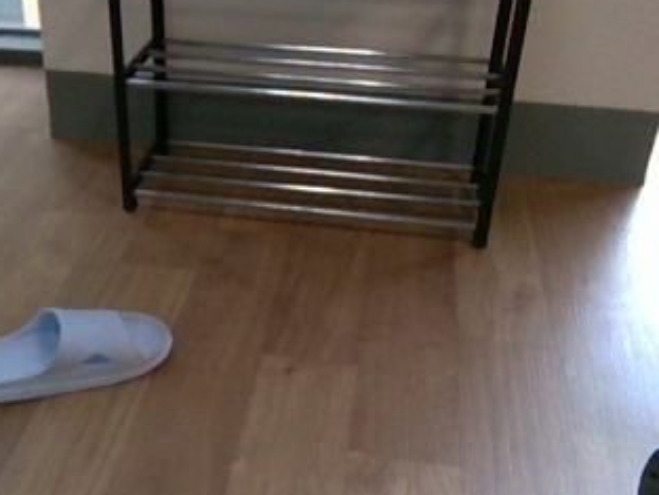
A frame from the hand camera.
What depth does the camera see pixel (491, 493) at? No need to be exact. Reply in plain English.
=> In this image, the depth of pixel (491, 493) is roughly 78 cm.
Is it pixel (76, 420) or pixel (451, 258) that's farther from the camera? Reply in plain English.
=> Measured from the camera, the farther of pixel (76, 420) and pixel (451, 258) is pixel (451, 258).
Can you estimate how far pixel (451, 258) is from pixel (295, 357)? No need to be exact. Reply in plain English.
=> Pixel (295, 357) and pixel (451, 258) sit about 31 cm from each other.
how about pixel (295, 357), is it farther than 60 cm from the camera
=> Yes
